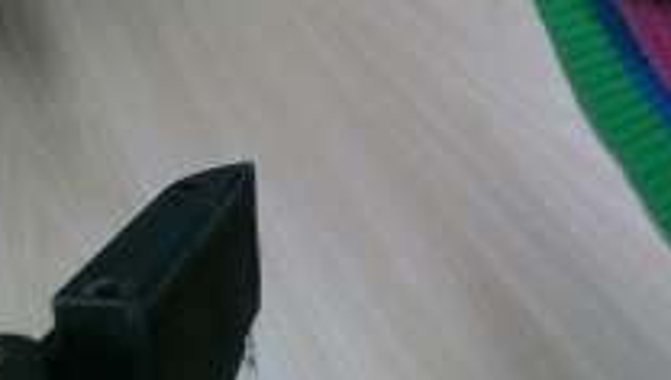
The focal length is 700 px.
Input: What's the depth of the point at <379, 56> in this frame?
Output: approx. 9 inches
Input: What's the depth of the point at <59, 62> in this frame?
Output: approx. 12 inches
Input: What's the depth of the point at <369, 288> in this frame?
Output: approx. 8 inches
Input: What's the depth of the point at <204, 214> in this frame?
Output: approx. 3 inches
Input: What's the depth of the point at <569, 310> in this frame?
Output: approx. 7 inches
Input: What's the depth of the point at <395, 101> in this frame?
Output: approx. 9 inches
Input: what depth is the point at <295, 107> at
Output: approx. 10 inches
